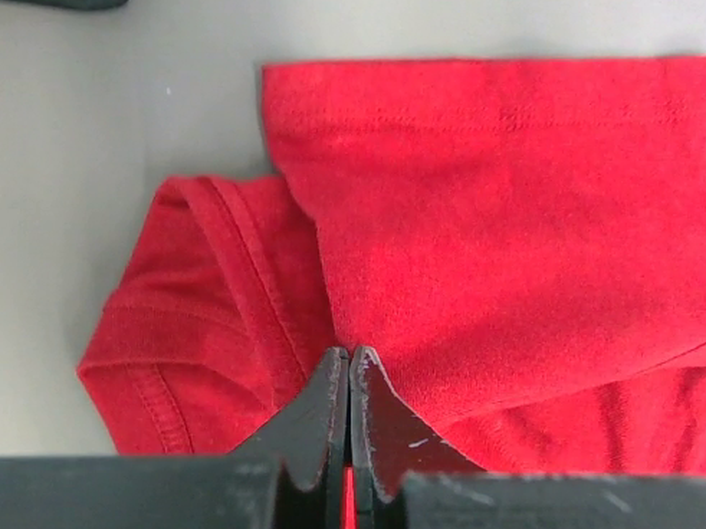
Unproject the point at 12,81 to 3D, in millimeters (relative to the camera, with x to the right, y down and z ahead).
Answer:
(-114, -61, 188)

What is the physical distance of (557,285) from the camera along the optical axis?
0.669 ft

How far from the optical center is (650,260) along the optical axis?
0.715ft

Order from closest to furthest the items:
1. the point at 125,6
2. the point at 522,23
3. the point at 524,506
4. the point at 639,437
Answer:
the point at 524,506 → the point at 125,6 → the point at 522,23 → the point at 639,437

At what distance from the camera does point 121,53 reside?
19.4 cm

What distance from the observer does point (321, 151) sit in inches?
8.04

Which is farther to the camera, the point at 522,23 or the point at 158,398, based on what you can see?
the point at 522,23

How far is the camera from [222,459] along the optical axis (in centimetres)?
3.4

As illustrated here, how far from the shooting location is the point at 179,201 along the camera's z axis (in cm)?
19.7

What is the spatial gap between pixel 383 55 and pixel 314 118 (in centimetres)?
3.7

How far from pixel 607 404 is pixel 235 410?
160mm

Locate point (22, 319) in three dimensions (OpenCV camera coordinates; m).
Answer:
(-0.118, 0.020, 0.196)

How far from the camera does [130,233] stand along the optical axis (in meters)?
0.201

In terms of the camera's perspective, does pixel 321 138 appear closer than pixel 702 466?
Yes

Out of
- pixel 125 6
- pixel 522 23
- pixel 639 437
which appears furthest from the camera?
pixel 639 437

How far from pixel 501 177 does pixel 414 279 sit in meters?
0.059

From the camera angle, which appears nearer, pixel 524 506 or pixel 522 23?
pixel 524 506

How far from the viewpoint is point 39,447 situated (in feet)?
0.663

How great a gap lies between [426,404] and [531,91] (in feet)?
0.419

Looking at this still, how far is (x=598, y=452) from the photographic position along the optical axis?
9.63 inches

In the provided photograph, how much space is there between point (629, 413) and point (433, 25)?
182mm

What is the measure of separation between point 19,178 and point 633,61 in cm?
23.7

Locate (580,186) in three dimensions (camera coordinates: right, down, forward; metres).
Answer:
(0.089, -0.031, 0.223)
